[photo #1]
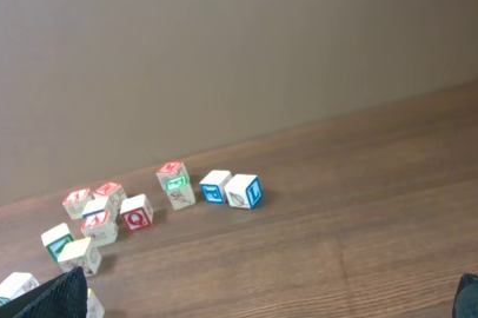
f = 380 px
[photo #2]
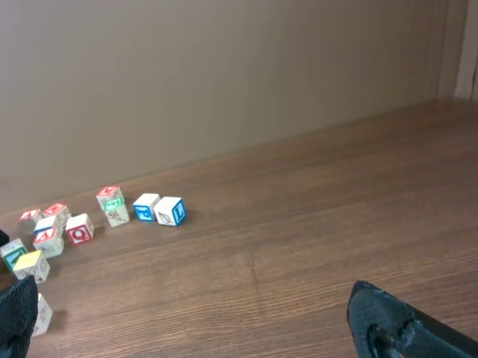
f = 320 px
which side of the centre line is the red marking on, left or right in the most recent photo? left
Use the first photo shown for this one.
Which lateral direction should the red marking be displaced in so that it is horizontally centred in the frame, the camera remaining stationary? right
